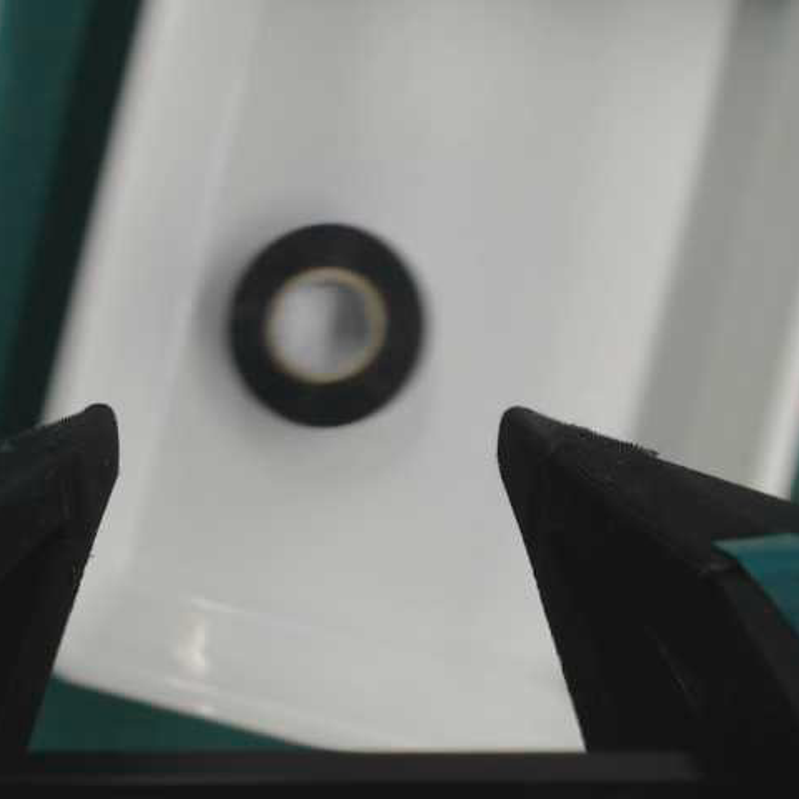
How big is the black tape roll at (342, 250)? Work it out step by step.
True size ≈ 6.4 cm
Opposite edges: (255, 395), (395, 255)
Size in the image = sqrt((395 - 255)^2 + (395 - 255)^2) = 198 px
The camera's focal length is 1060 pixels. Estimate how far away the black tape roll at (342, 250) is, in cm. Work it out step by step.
Distance from the camera = focal length * true size / size in the image = 1060 * 6.4 / 198 = 34.3 cm
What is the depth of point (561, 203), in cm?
35.3
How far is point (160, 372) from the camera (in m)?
0.370
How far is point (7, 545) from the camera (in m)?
0.122
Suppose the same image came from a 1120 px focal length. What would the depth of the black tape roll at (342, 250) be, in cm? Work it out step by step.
Distance from the camera = focal length * true size / size in the image = 1120 * 6.4 / 198 = 36.2 cm
